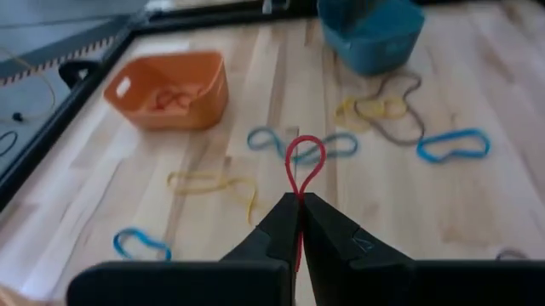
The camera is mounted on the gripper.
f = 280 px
| lens-to-orange basket at 167,92 distance | 42.5 cm |
| width across the orange basket at 167,92 | 16.1 cm |
| distance the blue basket at 371,42 to the orange basket at 167,92 | 30.2 cm |
